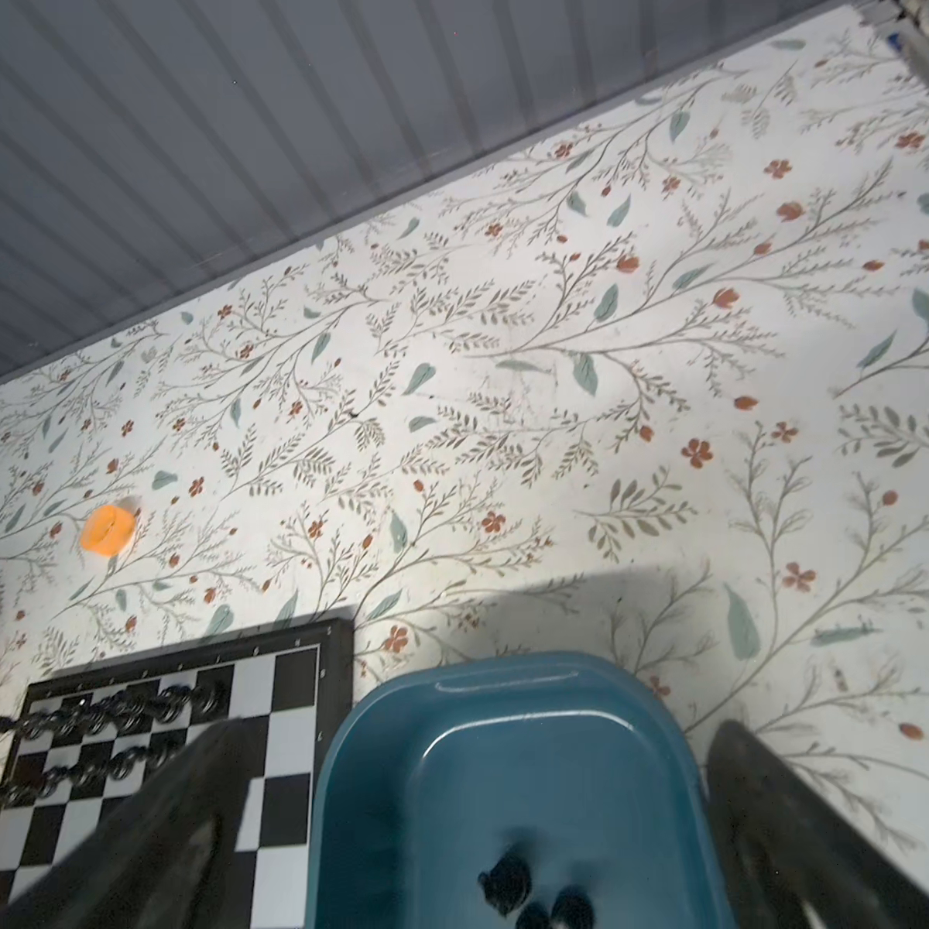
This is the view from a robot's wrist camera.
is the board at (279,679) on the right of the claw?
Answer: No.
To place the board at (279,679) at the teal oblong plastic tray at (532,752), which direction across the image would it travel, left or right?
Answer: Right.
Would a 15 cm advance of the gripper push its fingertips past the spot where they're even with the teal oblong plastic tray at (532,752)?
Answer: Yes.
